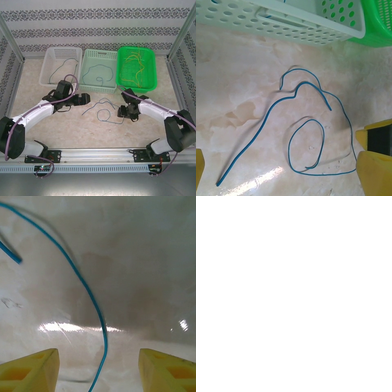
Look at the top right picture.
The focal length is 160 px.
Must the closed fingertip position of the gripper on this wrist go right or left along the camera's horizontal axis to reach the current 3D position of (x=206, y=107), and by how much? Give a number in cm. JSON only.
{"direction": "left", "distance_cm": 9.0}

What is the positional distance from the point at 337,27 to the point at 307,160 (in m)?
0.196

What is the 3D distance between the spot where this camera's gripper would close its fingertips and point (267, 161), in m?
0.132

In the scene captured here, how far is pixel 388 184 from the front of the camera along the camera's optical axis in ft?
0.239

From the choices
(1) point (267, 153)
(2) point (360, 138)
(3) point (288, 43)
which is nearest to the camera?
(1) point (267, 153)

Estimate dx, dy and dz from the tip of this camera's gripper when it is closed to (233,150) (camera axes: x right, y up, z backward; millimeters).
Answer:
(-64, -28, -92)

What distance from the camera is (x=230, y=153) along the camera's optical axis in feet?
0.597

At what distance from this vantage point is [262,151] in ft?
0.687

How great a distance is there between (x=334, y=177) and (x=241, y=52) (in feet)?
0.861

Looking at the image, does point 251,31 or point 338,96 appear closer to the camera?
point 251,31

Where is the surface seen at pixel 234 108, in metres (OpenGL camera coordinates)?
(-0.073, -0.013, -0.191)

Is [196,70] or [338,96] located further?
[338,96]

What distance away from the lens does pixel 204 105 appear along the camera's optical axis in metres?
0.170

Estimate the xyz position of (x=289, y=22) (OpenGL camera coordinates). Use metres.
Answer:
(-0.005, 0.094, -0.199)

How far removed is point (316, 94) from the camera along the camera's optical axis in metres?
0.286

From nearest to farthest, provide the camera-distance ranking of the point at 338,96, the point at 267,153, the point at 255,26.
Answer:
the point at 255,26, the point at 267,153, the point at 338,96

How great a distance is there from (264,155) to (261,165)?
0.51 inches

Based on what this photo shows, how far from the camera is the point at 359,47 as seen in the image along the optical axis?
394 millimetres

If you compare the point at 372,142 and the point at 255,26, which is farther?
the point at 372,142

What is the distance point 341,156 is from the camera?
31.1 centimetres

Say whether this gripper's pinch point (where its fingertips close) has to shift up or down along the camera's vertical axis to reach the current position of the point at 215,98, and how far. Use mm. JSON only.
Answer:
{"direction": "up", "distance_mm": 35}

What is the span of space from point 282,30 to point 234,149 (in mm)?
160

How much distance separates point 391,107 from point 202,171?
505mm

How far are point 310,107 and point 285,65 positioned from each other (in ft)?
0.266

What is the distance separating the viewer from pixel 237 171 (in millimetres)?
185

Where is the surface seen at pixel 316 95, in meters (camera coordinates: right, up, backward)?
(0.038, 0.004, -0.285)

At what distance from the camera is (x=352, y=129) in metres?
0.342
